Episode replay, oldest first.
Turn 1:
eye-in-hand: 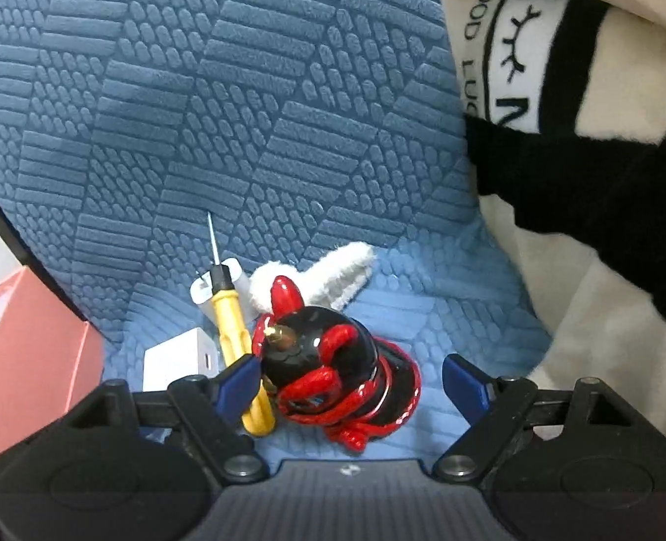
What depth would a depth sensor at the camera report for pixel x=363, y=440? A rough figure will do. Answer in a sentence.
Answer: The scene depth at pixel x=363, y=440 is 18 centimeters.
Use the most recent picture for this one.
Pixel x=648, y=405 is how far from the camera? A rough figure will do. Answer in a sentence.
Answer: The distance from the camera to pixel x=648, y=405 is 9 centimeters.
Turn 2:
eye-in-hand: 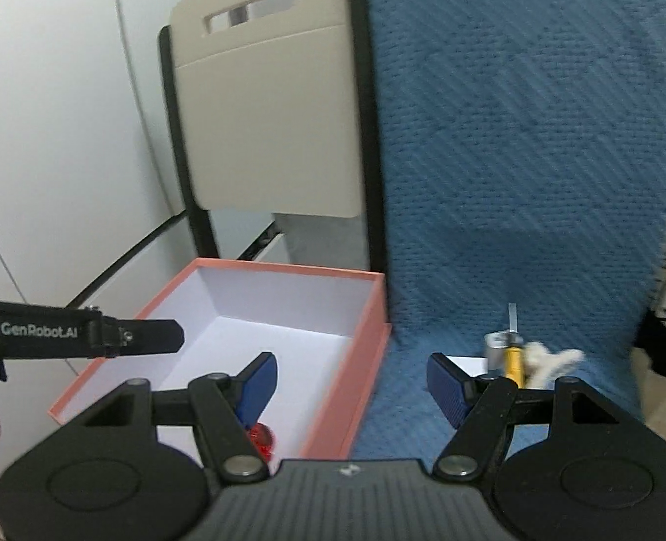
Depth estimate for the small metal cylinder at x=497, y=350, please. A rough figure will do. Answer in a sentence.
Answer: The photo places the small metal cylinder at x=497, y=350 at a depth of 43 centimeters.
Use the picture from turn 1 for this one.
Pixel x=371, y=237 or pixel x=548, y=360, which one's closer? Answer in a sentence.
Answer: Measured from the camera, the closer of pixel x=548, y=360 and pixel x=371, y=237 is pixel x=548, y=360.
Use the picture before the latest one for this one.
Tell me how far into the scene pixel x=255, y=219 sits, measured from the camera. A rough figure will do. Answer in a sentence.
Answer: Seen from the camera, pixel x=255, y=219 lies at a depth of 23 centimeters.
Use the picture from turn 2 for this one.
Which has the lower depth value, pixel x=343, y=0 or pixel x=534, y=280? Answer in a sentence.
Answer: Between pixel x=534, y=280 and pixel x=343, y=0, the nearer to the camera turns out to be pixel x=343, y=0.
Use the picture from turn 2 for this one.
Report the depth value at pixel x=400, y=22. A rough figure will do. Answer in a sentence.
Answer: Pixel x=400, y=22 lies at roughly 29 centimeters from the camera.
